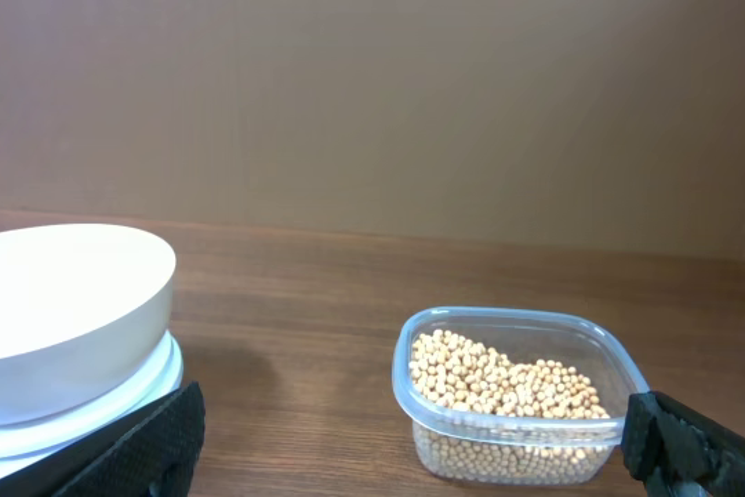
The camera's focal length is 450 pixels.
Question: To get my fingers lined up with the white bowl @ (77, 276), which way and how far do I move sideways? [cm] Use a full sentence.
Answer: The off-center distance of the white bowl @ (77, 276) from the gripper centerline is 27.3 cm left.

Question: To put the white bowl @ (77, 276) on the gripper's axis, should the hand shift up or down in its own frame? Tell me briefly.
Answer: It's down in the gripper's frame.

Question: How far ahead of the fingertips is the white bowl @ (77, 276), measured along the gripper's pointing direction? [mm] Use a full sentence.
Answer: Depth-wise, along the approach, the white bowl @ (77, 276) lies in front of the fingers by 234 mm.

